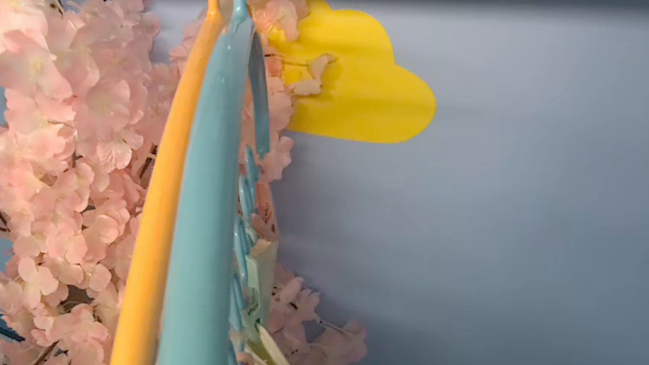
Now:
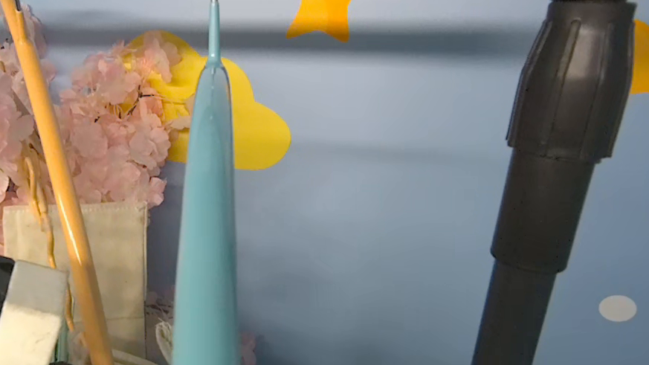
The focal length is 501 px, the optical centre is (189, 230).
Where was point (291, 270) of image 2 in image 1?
[418, 258]
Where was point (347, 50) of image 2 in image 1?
[524, 4]
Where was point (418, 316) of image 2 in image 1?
[573, 320]
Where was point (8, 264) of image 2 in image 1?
moved
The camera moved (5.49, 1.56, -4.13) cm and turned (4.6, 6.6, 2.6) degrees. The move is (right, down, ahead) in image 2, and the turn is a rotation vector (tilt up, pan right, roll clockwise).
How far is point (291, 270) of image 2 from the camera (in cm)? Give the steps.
In image 1: (418, 258)
Lens distortion: small
Without the rotation = (418, 258) rotated by (-4.6, -6.6, -2.6) degrees = (355, 288)
Shift in x = 355 - 291 = 64 px
Pixels from centre = 355 - 189 = 166 px
Depth = (focal length * move right - pixels from centre * move ahead) / shift = (501 * 5.49 - 166 * (-4.13)) / 64 = (2750.49 - (-685.58)) / 64 = 3436.07 / 64 = 53.7 cm
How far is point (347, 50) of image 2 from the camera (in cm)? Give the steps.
In image 1: (524, 4)
Lens distortion: small, but non-square pixels can throw off triangulation
Estimated depth ~ 44.7 cm
